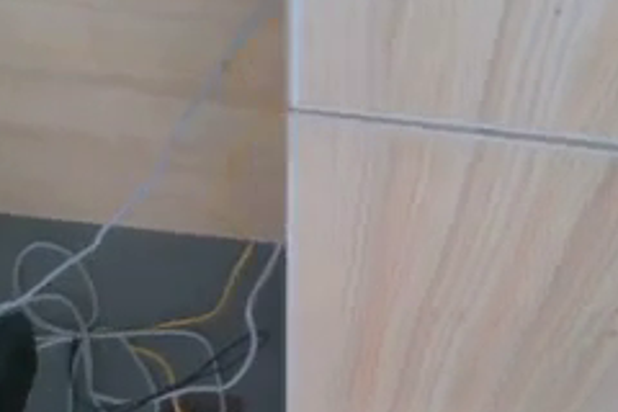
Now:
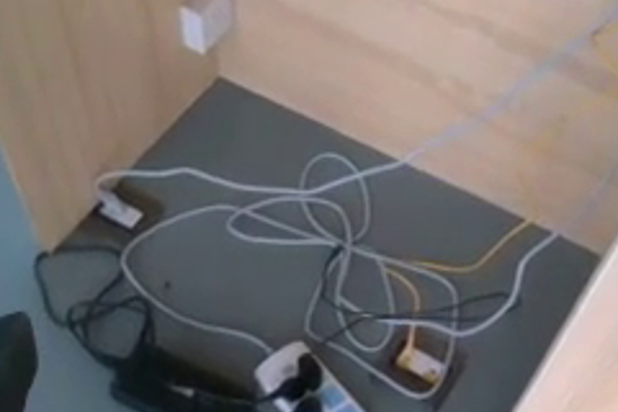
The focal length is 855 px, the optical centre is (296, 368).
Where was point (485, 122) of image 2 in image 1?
[170, 167]
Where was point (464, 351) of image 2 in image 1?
[237, 397]
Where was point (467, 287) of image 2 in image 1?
[217, 335]
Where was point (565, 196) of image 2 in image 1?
[277, 211]
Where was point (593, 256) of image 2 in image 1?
hidden
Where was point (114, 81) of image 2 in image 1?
out of view
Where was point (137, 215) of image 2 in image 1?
out of view
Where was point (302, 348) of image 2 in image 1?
out of view
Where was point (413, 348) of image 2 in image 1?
out of view
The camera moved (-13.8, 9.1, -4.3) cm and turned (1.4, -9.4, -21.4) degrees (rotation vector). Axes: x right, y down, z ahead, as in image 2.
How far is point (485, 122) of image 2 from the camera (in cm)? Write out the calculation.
Same point in image 1: (170, 167)
Lens distortion: small
With the camera's turn undone = (170, 167) rotated by (-1.4, 9.4, 21.4) degrees = (385, 183)
Disparity in x = 385 - 485 = -100 px
Pixels from centre = 385 - 296 = 89 px
Depth = (focal length · move right - pixels from centre · move ahead) / disparity = (855 · (-13.8) - 89 · (-4.3)) / (-100) = (-11799 - (-382.7)) / (-100) = -11416.3 / (-100) = 114.2 cm
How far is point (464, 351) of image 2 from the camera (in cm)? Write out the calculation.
Same point in image 1: (237, 397)
Lens distortion: small
With the camera's turn undone = (237, 397) rotated by (-1.4, 9.4, 21.4) degrees = (364, 420)
Disparity in x = 364 - 464 = -100 px
Pixels from centre = 364 - 296 = 68 px
Depth = (focal length · move right - pixels from centre · move ahead) / disparity = (855 · (-13.8) - 68 · (-4.3)) / (-100) = (-11799 - (-292.4)) / (-100) = -11506.6 / (-100) = 115.1 cm
